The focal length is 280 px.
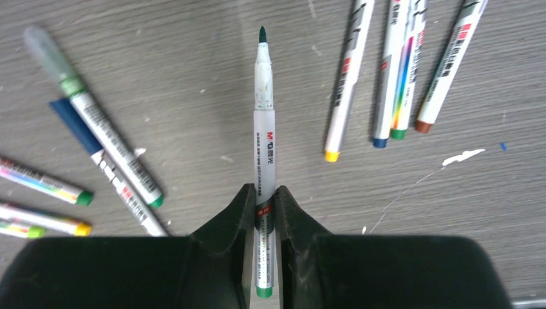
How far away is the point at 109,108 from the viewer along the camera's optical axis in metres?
0.19

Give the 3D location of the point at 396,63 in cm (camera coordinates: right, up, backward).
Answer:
(7.6, 5.7, -16.5)

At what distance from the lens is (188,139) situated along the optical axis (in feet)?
0.65

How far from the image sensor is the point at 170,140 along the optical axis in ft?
0.65

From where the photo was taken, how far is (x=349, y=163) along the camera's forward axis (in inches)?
7.98

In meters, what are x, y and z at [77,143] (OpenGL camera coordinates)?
(-0.140, 0.011, -0.201)

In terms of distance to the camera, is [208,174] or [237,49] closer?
[237,49]

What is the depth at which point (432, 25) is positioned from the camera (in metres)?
0.17

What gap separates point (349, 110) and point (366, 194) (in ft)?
0.23

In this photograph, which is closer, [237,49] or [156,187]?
[237,49]

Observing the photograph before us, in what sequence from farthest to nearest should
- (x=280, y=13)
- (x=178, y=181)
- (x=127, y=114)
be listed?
1. (x=178, y=181)
2. (x=127, y=114)
3. (x=280, y=13)

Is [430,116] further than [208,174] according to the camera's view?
No

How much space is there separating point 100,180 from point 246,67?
142 millimetres

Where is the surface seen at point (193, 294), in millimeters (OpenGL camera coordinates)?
(-11, -20, -40)

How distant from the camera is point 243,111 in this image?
189 mm

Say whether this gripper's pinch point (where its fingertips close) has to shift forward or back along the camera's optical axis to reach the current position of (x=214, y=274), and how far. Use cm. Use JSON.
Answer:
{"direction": "back", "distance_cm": 10.1}

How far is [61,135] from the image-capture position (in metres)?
0.20

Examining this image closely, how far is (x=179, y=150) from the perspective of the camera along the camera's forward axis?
0.20 m

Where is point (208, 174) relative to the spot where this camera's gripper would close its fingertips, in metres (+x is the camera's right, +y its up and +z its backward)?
(-0.043, 0.006, -0.059)

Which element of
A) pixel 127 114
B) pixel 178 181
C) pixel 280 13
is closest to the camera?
pixel 280 13

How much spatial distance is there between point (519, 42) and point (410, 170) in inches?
3.93

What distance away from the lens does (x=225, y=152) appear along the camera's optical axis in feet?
0.66

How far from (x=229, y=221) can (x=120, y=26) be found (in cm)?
14.9

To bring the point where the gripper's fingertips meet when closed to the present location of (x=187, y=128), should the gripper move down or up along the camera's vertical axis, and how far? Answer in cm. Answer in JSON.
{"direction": "up", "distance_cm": 3.9}

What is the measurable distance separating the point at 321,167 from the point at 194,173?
94 mm

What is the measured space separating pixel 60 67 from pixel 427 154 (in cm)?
25.2

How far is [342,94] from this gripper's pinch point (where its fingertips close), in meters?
0.08
